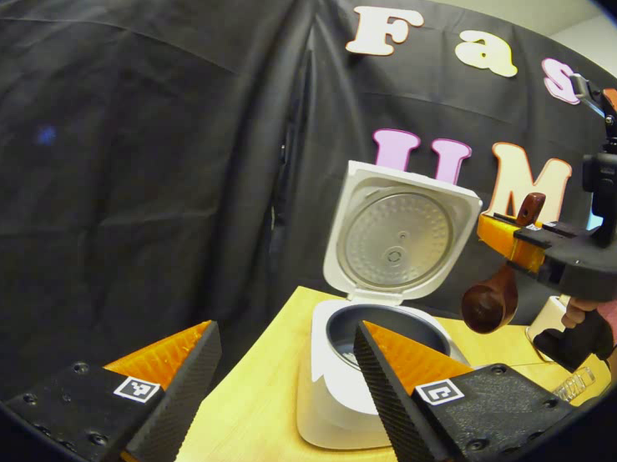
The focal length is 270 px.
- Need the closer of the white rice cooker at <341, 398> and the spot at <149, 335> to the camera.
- The white rice cooker at <341, 398>
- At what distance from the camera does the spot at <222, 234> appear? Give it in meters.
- 0.678 meters
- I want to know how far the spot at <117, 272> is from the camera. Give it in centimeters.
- 36.9 centimeters
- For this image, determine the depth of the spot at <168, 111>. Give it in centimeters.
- 37.6 centimeters
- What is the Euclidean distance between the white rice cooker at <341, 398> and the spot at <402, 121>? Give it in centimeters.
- 80.9 centimeters
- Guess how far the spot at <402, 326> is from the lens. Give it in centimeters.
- 41.2 centimeters
